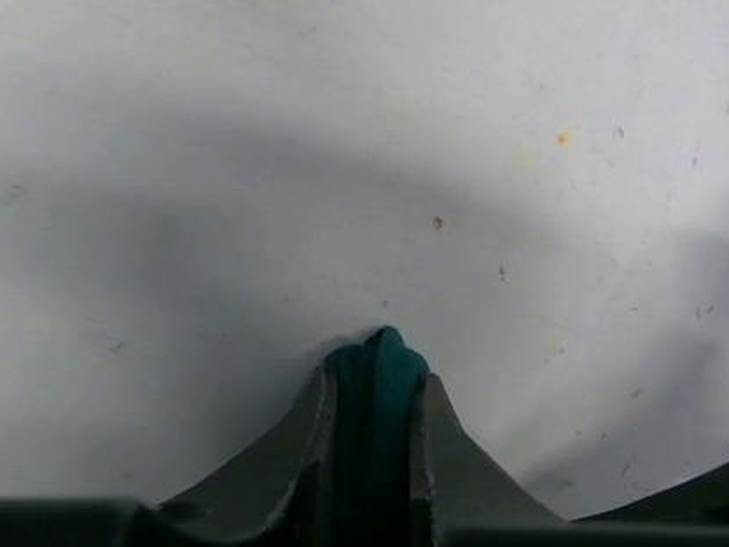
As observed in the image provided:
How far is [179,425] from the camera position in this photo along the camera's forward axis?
14.5 centimetres

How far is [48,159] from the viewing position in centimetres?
12.2

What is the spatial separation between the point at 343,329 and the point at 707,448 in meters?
0.172

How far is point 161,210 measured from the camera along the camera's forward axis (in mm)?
133

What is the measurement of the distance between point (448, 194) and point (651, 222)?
3.05 inches

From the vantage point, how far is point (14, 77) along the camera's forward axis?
0.117 meters

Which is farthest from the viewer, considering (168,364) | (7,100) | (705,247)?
(705,247)

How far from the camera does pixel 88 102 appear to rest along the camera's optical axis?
0.404 feet

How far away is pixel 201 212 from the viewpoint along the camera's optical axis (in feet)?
0.450

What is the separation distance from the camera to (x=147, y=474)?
5.66 inches

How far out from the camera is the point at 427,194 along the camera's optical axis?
0.162 meters

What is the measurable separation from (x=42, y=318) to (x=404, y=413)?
71 mm

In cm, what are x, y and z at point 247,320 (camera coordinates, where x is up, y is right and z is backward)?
(-1.0, -2.5, -14.7)

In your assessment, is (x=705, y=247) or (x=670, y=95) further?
(x=705, y=247)

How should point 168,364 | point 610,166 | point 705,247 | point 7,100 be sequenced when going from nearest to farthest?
1. point 7,100
2. point 168,364
3. point 610,166
4. point 705,247

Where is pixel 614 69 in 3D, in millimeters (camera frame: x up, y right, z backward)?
(55, 67, -182)

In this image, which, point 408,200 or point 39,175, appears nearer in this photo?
point 39,175

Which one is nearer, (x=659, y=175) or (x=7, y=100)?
(x=7, y=100)

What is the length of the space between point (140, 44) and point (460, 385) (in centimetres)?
11.1

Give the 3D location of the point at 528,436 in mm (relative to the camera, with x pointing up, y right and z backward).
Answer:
(-48, 49, -198)

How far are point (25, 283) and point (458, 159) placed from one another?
0.314ft

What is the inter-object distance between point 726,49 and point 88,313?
19.2cm

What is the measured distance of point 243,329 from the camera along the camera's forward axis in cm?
14.7
